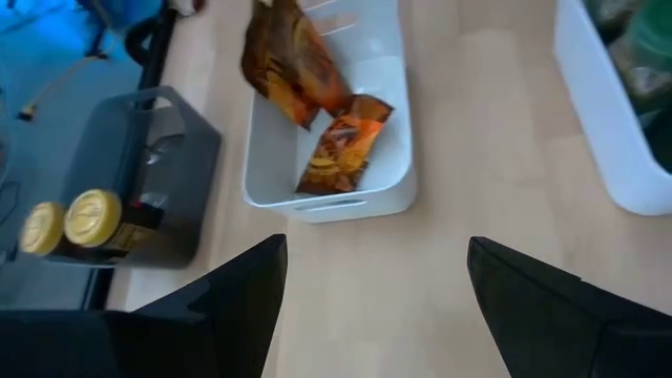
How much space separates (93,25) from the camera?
8.502ft

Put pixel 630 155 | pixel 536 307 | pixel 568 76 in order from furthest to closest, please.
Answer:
1. pixel 568 76
2. pixel 630 155
3. pixel 536 307

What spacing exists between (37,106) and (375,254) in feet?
10.622

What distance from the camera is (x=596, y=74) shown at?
223 mm

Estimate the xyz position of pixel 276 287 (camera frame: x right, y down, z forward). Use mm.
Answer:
(-17, 26, 93)

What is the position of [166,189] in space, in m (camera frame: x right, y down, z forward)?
(-0.219, -0.004, 0.429)

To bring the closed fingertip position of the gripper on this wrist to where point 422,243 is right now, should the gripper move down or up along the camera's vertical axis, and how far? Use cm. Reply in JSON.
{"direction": "down", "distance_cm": 2.4}

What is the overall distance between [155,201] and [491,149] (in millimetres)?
392

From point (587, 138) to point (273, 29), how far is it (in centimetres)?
26.9

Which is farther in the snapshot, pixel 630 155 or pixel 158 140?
pixel 158 140

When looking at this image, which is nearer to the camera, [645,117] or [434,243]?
[645,117]

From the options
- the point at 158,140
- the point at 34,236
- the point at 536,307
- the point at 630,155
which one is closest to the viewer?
the point at 536,307

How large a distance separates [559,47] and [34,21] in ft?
13.999

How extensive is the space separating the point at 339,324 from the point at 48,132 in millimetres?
2891

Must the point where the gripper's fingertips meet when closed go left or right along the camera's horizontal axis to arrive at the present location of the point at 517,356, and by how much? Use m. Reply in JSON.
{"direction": "right", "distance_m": 0.033}

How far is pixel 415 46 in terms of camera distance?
1.188ft

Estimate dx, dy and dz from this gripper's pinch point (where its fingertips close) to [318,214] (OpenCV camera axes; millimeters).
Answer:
(-28, 0, 189)

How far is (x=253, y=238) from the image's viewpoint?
1.170 feet

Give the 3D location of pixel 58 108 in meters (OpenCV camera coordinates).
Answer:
(-1.981, -0.594, 2.372)

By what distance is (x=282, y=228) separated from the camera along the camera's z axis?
1.138 ft

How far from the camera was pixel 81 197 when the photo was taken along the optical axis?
301 mm

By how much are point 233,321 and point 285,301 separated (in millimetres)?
265

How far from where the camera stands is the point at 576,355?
0.063 meters

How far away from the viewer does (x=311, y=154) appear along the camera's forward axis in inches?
14.15

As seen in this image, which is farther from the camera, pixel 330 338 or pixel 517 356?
pixel 330 338

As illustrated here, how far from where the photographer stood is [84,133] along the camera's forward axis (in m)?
0.396

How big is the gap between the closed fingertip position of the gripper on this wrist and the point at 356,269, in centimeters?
20.2
